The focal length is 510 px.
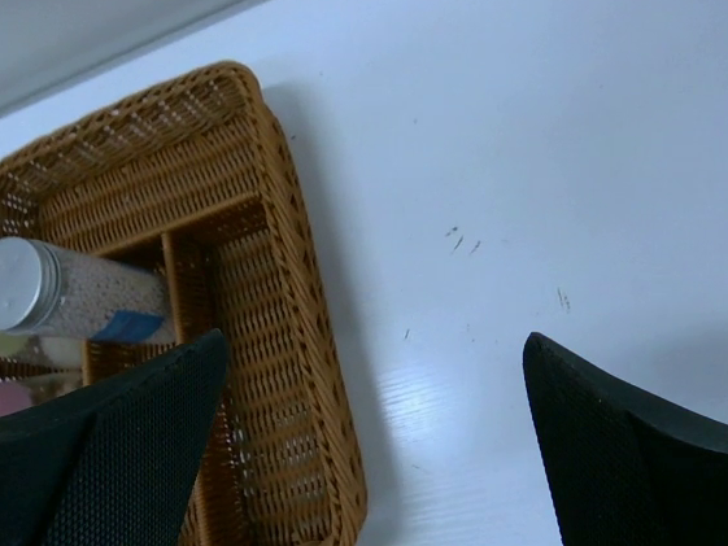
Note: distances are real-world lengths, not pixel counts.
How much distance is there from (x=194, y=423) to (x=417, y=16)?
16.87 inches

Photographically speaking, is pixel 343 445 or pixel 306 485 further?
pixel 306 485

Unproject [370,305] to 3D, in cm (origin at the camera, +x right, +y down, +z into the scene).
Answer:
(0.6, 2.6, 40.4)

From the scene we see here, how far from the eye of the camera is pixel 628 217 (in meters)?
0.358

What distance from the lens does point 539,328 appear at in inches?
14.20

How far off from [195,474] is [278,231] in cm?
26.0

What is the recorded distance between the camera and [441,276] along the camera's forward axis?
0.391 metres

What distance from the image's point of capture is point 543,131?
1.286 feet

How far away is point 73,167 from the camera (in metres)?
0.493

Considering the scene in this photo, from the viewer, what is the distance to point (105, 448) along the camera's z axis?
3.54 inches

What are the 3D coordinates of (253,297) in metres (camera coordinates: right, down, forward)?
(-0.091, 0.021, 0.430)

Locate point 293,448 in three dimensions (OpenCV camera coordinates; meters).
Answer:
(-0.053, 0.133, 0.389)

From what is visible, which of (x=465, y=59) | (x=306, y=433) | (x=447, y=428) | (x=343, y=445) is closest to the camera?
(x=343, y=445)

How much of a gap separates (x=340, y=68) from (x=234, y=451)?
0.340 metres

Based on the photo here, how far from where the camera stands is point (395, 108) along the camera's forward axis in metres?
0.437

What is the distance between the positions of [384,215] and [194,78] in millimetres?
198

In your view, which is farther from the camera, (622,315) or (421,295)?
(421,295)

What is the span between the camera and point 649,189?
358 mm

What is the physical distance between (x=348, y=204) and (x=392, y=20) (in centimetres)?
17.8

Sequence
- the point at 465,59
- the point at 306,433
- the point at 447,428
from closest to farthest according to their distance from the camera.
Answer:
the point at 447,428 < the point at 306,433 < the point at 465,59

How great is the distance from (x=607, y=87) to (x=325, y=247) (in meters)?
0.257

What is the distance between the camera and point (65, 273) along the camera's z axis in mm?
325
